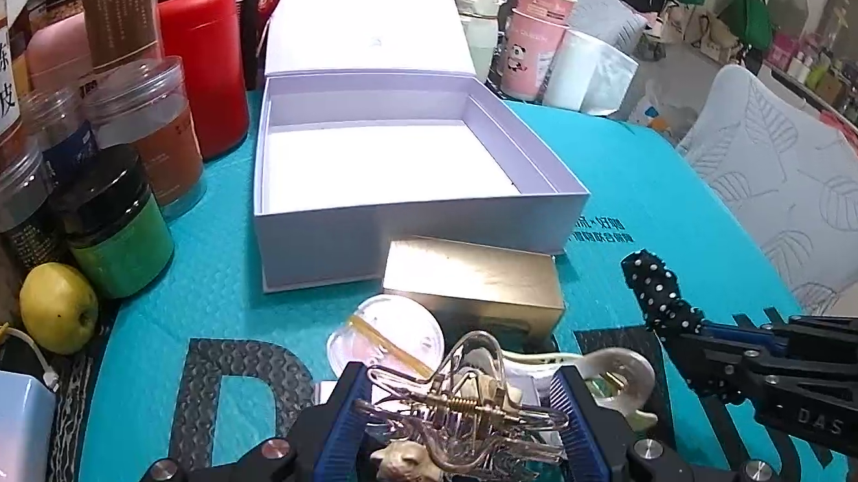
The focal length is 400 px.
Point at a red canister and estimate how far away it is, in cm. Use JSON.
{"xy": [198, 21], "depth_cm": 21.9}
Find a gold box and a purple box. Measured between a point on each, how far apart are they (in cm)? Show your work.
Gold box: pixel (485, 287), depth ≈ 21.2 cm
Purple box: pixel (367, 158), depth ≈ 34.2 cm
Offset across the image ≈ 14.5 cm
Depth offset = 34.2 − 21.2 = 13.0 cm
Distance = √(offset across the image² + depth offset²) = √(14.5² + 13.0²) = 19.5 cm
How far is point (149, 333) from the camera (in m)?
0.18
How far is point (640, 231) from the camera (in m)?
0.36
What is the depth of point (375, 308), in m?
0.19
